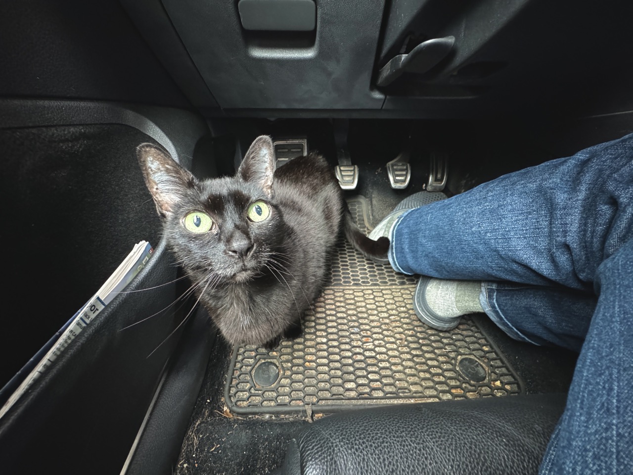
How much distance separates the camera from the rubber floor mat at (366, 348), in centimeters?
43.6 cm.

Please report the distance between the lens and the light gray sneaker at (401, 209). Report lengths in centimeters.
60.9 cm.

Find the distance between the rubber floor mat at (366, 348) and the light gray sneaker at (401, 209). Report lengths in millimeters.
277 mm.

